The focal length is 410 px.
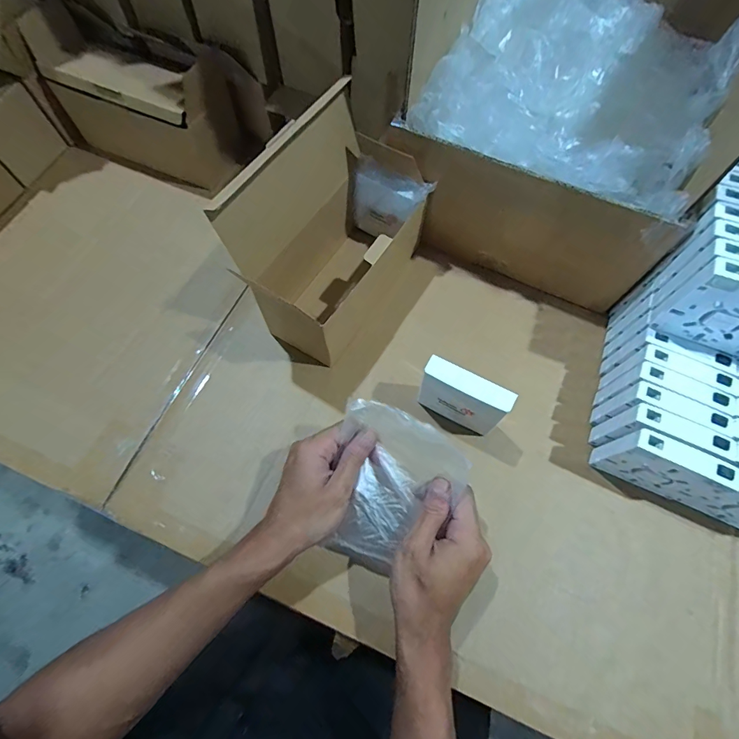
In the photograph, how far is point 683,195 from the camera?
377 millimetres

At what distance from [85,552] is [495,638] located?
106.1 centimetres

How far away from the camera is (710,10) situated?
450mm

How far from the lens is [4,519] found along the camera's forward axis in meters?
1.057

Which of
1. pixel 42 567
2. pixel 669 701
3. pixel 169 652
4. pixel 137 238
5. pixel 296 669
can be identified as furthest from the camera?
pixel 42 567

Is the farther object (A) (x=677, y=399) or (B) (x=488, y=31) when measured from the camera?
(B) (x=488, y=31)

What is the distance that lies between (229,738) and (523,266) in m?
0.555

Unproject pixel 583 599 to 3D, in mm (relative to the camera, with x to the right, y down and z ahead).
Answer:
(206, 221, 391)

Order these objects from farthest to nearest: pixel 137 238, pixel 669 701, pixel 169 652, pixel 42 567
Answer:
pixel 42 567 > pixel 137 238 > pixel 669 701 > pixel 169 652

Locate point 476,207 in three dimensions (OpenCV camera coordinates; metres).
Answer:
(0.123, -0.187, 0.467)

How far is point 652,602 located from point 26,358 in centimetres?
76.0

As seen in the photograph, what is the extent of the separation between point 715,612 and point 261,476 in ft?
1.487

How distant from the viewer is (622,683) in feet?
1.176

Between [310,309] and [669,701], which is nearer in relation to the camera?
[669,701]

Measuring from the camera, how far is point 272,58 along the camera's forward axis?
50.1cm

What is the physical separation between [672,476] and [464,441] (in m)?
0.188

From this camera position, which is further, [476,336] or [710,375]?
[476,336]

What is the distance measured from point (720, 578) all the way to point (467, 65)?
558mm

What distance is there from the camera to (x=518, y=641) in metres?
0.366

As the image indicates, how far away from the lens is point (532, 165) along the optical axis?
38.3 cm

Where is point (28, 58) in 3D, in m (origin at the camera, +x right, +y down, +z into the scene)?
(-0.418, -0.382, 0.499)

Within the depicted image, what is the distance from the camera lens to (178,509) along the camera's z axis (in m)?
0.404

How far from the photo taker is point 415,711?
0.966 ft
